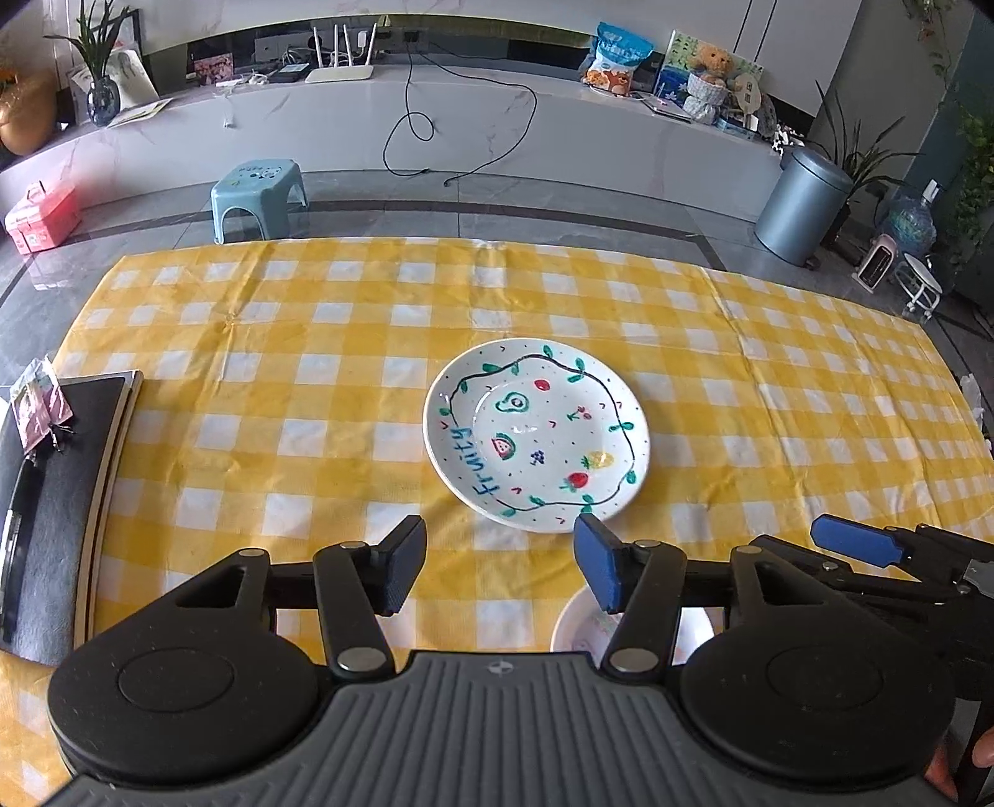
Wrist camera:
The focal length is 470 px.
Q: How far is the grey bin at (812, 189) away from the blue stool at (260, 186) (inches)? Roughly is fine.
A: 63 in
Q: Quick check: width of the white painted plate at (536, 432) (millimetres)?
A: 144 mm
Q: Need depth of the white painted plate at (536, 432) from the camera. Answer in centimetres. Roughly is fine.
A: 29 cm
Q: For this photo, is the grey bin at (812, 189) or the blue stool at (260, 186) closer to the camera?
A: The blue stool
